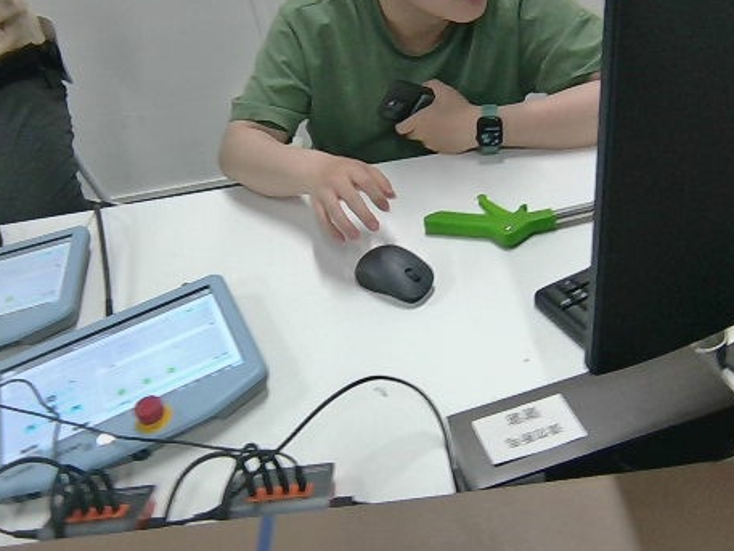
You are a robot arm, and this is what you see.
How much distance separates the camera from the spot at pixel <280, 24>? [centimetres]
108.0 cm

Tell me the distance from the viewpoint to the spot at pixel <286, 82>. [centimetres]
108.0 cm

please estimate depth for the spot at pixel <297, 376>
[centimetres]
80.6 cm

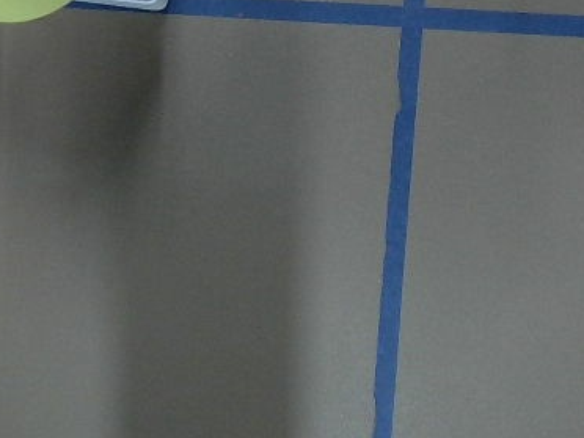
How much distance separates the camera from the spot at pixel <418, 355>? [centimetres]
34.4 cm

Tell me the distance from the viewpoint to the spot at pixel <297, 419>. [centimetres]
35.4 cm

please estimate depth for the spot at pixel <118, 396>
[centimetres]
36.4 cm

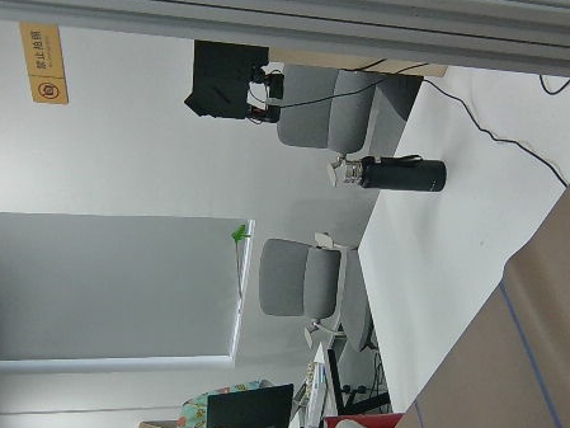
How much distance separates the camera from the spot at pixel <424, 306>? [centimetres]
134.8 cm

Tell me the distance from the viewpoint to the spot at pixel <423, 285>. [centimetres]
136.2 cm

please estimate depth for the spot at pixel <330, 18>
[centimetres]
47.5 cm

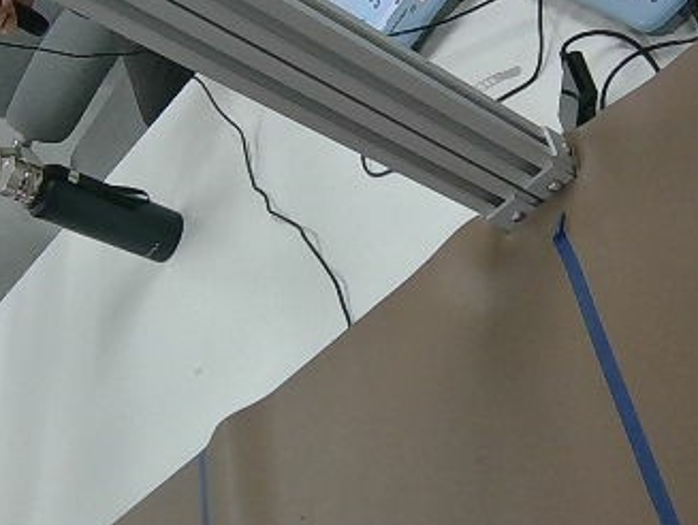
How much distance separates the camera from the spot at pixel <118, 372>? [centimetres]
128.4 cm

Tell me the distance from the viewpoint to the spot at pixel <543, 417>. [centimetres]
57.7 cm

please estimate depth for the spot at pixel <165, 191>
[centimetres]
136.1 cm

